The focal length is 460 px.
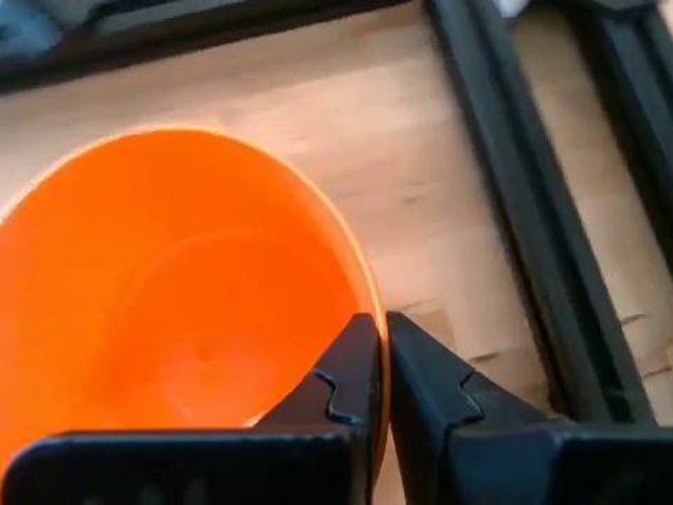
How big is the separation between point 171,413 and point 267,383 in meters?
0.031

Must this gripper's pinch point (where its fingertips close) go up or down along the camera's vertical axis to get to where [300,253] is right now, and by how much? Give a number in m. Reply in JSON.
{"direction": "up", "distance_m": 0.019}

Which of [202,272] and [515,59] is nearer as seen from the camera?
[202,272]

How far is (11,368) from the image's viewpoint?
12.6cm

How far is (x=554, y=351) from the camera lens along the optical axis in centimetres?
15.3

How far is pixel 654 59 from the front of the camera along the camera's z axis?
0.174 m

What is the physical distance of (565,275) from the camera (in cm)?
15.8

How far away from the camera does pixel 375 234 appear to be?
0.179 meters

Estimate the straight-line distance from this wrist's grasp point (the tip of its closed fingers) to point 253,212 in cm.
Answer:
5.8

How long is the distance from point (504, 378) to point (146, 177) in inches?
5.31

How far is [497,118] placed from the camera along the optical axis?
171mm

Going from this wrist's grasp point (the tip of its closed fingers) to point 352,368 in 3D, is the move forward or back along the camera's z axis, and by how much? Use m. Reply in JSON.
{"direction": "back", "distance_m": 0.032}

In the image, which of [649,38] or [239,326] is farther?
[649,38]

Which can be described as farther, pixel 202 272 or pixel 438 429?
pixel 202 272

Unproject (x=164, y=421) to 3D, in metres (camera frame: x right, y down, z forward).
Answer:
(-0.053, 0.052, 0.143)

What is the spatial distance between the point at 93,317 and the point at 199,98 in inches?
4.01

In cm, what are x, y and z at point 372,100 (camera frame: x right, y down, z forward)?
(1.5, -6.3, 19.3)

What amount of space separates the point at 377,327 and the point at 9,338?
4.07 inches

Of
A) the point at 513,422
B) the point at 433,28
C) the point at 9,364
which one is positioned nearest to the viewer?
the point at 513,422

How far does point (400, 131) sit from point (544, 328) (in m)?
0.094

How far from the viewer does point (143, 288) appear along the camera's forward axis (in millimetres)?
147

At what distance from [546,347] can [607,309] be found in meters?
0.024

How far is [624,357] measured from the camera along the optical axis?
15.0cm

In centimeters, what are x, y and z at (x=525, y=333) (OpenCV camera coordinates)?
(6.9, 2.9, 16.7)

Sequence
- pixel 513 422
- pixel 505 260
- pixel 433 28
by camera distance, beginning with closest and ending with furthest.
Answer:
1. pixel 513 422
2. pixel 505 260
3. pixel 433 28

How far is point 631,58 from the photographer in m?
0.174

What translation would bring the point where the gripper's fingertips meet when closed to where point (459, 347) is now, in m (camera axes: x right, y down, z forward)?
(0.033, 0.015, 0.058)
